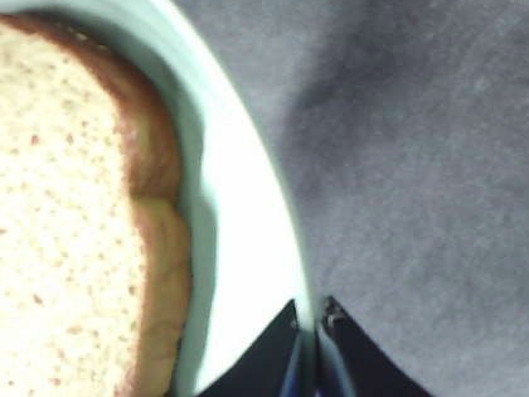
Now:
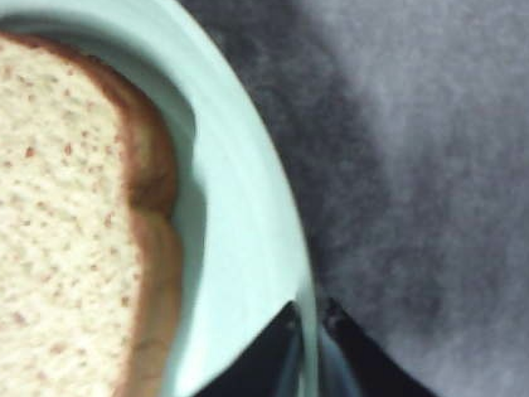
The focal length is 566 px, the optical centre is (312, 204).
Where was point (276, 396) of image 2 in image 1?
on the gripper
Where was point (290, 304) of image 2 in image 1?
on the gripper
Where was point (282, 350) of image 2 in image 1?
on the gripper
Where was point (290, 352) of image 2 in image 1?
on the gripper
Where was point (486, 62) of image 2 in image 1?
out of view
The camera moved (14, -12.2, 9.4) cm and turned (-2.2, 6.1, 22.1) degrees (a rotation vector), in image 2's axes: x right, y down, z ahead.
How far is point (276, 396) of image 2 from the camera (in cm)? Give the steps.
Match in image 1: it moves with the camera, so can't triangulate
Depth by eye: about 8.8 cm
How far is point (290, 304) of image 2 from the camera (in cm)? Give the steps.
Match in image 1: it moves with the camera, so can't triangulate
Depth by eye: about 12.5 cm
